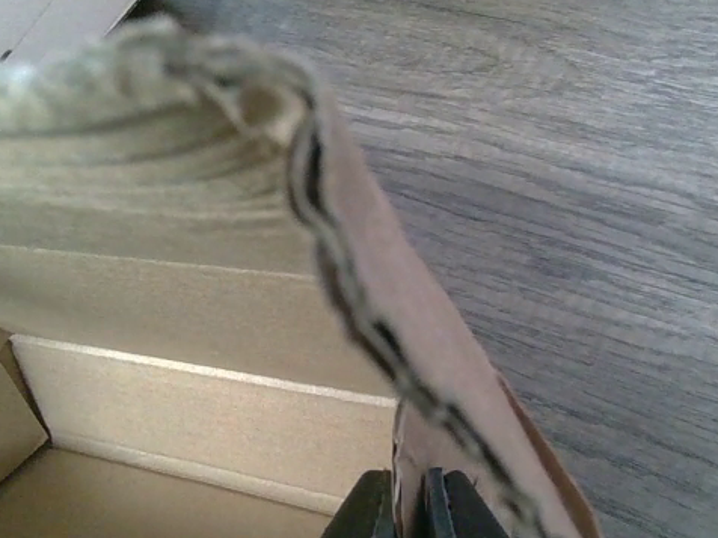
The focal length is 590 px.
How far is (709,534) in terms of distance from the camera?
0.152 meters

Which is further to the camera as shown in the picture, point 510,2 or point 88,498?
point 510,2

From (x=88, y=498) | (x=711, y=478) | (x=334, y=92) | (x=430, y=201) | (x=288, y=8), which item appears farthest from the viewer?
(x=288, y=8)

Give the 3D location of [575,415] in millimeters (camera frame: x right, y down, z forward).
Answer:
(68, 46, 177)

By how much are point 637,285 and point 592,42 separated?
0.111 meters

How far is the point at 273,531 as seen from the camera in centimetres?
17.5

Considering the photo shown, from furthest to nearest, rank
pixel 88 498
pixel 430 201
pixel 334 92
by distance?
pixel 334 92 → pixel 430 201 → pixel 88 498

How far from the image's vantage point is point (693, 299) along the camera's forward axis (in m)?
0.181

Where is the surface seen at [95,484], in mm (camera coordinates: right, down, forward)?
(-87, 72, 198)

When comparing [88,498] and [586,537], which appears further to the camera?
[88,498]

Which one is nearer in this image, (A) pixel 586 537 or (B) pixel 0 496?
(A) pixel 586 537

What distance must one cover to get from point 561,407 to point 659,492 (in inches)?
1.43

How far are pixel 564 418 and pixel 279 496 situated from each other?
91mm

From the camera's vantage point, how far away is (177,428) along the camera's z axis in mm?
178

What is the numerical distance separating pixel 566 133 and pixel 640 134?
0.027 m

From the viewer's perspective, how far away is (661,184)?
20.2 centimetres

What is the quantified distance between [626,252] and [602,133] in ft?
0.169

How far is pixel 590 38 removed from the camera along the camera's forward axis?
0.240 meters

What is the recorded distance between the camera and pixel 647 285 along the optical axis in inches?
7.39

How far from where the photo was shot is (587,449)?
0.172m

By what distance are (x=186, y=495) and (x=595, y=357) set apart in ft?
0.452

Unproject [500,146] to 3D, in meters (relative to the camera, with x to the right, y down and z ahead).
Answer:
(0.056, -0.048, 0.230)

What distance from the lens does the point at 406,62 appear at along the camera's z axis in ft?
0.871
